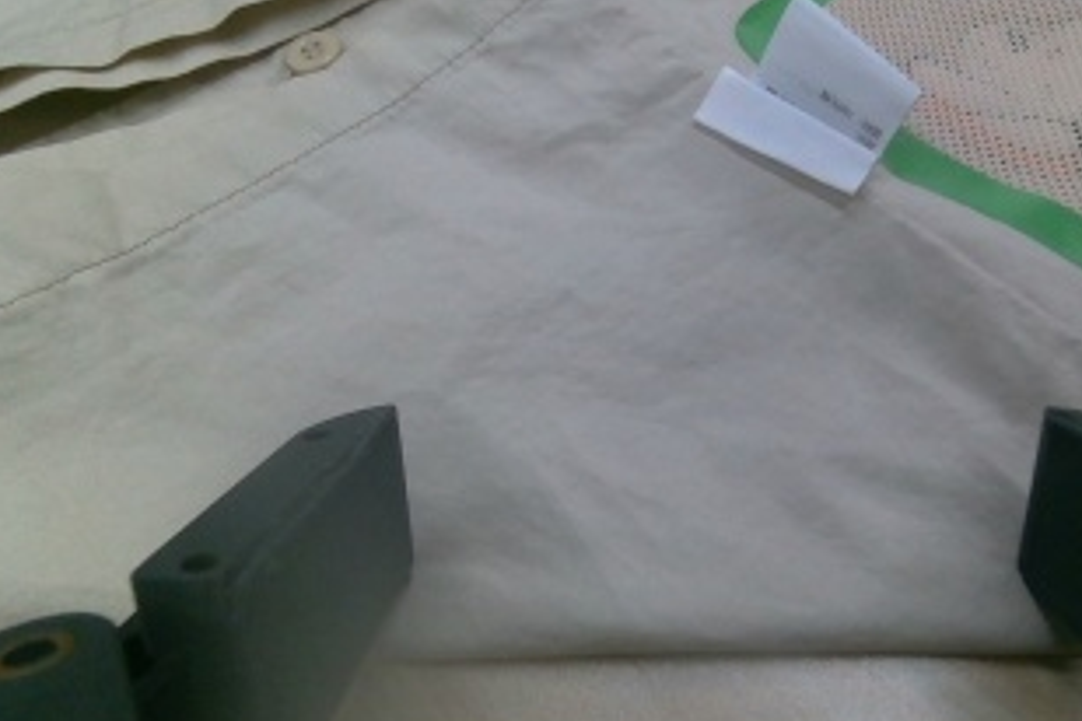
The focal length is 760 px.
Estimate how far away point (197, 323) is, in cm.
10.2
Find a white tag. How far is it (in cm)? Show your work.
Position in the image: (835, 99)
Endpoints: (760, 64), (883, 144)
Size in the image = sqrt((883 - 760)**2 + (144 - 64)**2) = 147 px
Physical size ~ 2.5 cm
Distance from the camera = focal length * physical size / size in the image = 760 * 2.5 / 147 = 12.9 cm
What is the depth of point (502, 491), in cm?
9.1
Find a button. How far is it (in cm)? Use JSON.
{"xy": [316, 50], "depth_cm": 14.5}
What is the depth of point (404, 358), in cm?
9.9
